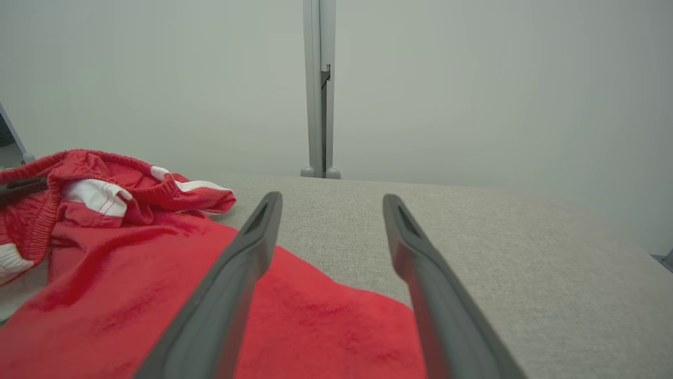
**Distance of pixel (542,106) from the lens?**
~57.1 centimetres

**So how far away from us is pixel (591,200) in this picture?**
~65.8 centimetres

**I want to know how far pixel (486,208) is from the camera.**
~33.9 centimetres

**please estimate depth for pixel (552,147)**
~61.0 centimetres

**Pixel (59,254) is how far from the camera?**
~19.3 centimetres

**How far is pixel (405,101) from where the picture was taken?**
~60.9 centimetres

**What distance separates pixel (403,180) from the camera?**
~70.3 centimetres

